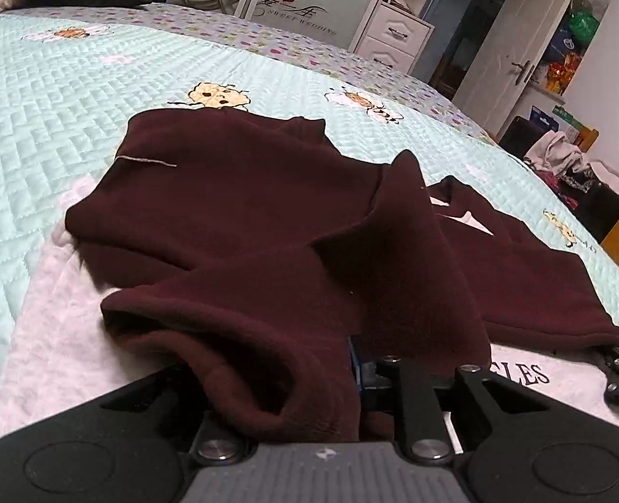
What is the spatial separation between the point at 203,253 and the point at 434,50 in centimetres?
464.7

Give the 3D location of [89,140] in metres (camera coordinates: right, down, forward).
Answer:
(-0.172, -0.087, 0.237)

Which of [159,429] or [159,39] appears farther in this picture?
[159,39]

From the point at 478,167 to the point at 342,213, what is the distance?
0.47 m

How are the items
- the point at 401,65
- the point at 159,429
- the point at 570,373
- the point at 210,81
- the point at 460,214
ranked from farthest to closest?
the point at 401,65 → the point at 210,81 → the point at 460,214 → the point at 570,373 → the point at 159,429

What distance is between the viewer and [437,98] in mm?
1176

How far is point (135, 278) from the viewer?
0.476 feet

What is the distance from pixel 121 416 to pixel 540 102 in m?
2.77

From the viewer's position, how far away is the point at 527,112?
203.5cm

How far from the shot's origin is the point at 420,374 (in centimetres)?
9.0

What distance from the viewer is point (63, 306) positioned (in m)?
0.12

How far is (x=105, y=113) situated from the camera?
0.912 ft

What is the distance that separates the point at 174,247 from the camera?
0.516 feet

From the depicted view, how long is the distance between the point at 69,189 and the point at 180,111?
0.09 metres

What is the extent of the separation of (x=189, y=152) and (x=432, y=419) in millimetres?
193

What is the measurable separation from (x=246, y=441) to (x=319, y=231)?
0.15m

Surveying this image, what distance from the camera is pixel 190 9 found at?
43.16 inches

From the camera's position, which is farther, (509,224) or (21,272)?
(509,224)

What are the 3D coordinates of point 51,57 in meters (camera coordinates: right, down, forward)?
(-0.355, -0.264, 0.347)

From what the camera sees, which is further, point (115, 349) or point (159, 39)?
point (159, 39)

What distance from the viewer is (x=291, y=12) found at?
1.88m

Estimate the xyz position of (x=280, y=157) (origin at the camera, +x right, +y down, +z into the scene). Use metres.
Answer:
(-0.020, -0.062, 0.234)

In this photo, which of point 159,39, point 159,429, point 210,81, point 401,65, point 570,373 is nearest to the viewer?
point 159,429
